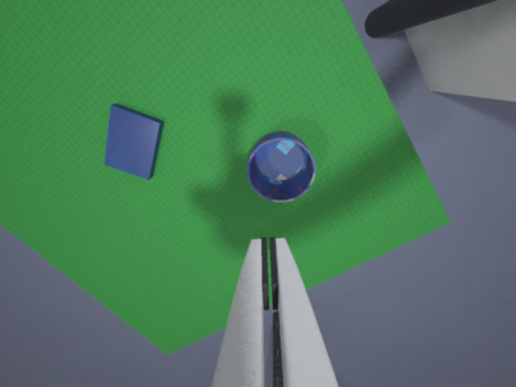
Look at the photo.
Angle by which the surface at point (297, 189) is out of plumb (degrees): 2
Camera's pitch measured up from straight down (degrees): 26
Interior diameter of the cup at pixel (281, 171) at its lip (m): 0.092
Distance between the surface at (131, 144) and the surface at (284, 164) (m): 0.253
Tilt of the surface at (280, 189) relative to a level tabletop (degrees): 86
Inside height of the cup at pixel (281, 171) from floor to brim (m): 0.069
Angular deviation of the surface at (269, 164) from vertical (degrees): 90
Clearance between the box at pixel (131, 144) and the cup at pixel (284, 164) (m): 0.150
